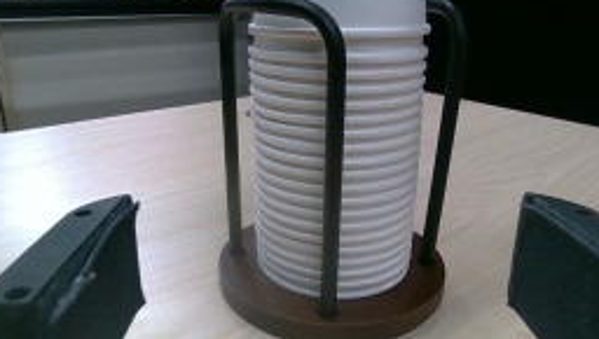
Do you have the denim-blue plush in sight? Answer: No
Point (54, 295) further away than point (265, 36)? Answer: No
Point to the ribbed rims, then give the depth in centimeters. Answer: (380, 169), 20 cm
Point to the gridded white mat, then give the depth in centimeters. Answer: Not in the image
